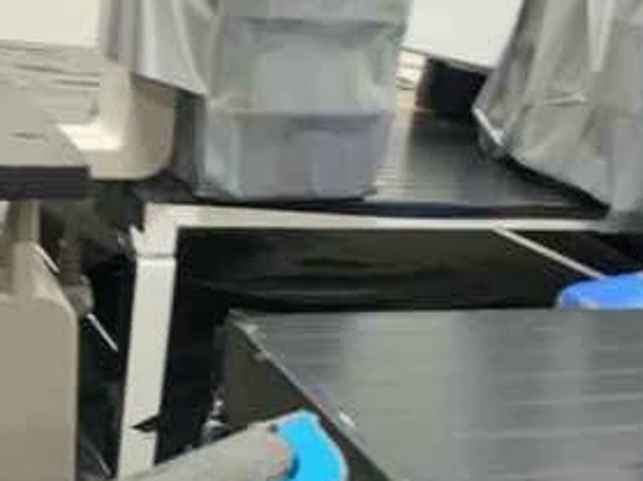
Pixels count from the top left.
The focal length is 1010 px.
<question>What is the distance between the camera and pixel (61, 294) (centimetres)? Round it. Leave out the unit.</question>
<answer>38</answer>
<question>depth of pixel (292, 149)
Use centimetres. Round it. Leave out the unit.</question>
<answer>41</answer>
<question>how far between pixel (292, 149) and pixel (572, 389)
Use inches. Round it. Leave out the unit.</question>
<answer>7</answer>
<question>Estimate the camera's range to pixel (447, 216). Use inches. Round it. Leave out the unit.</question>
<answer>18</answer>
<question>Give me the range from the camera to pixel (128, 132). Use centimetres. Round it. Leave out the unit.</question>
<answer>39</answer>
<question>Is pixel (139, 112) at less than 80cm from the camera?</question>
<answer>Yes.</answer>
